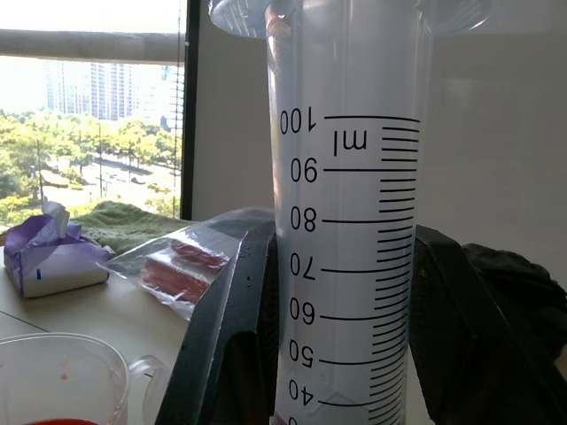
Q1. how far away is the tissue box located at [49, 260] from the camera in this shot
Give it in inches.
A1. 16.8 in

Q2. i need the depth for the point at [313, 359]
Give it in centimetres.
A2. 7.7 cm

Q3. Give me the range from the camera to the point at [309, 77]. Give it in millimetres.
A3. 67 mm

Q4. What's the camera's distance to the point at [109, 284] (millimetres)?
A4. 473 mm

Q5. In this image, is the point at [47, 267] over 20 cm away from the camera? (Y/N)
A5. Y

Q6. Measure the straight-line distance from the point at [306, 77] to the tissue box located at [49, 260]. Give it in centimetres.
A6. 46.7 cm

